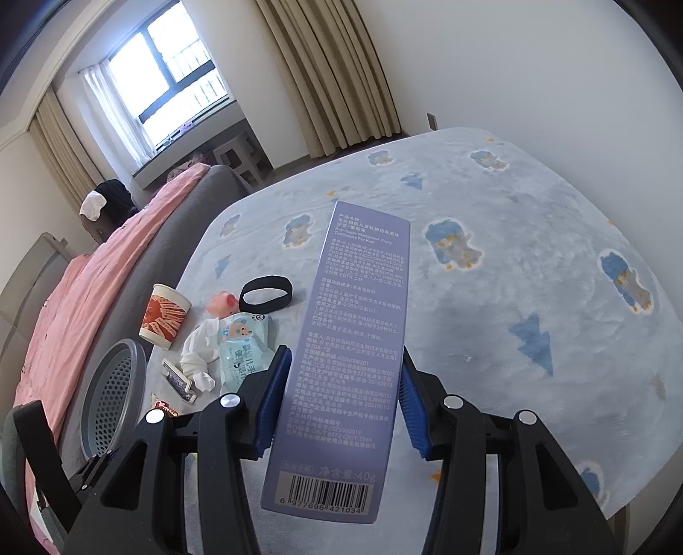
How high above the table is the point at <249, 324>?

Relative to the table, the height of the point at <249, 324> is 2.0 cm.

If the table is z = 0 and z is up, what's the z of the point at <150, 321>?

The point at <150, 321> is 5.3 cm above the table.

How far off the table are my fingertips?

The fingertips are 8.6 cm off the table.

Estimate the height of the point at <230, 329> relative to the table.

Measured up from the table, the point at <230, 329> is at 3.0 cm.

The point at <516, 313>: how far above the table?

The point at <516, 313> is 0.0 cm above the table.

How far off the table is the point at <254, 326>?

The point at <254, 326> is 1.7 cm above the table.

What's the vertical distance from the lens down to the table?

The lens's height over the table is 20.0 cm.

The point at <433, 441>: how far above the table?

The point at <433, 441> is 11.9 cm above the table.

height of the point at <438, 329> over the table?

Measured up from the table, the point at <438, 329> is at 0.0 cm.

